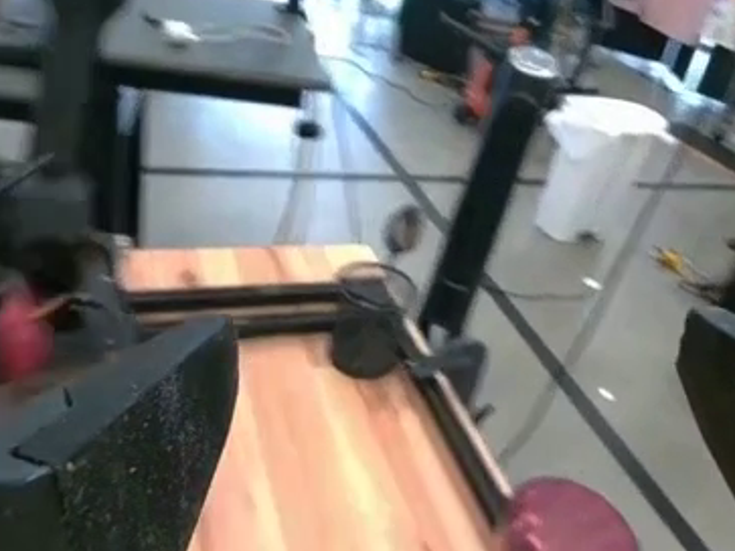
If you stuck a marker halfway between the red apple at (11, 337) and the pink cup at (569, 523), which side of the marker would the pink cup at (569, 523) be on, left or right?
right
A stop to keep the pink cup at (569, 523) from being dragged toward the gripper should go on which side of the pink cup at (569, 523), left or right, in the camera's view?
left
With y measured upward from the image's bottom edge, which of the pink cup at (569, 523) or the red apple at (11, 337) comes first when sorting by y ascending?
the pink cup
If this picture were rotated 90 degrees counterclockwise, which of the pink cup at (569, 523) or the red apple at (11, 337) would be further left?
the red apple
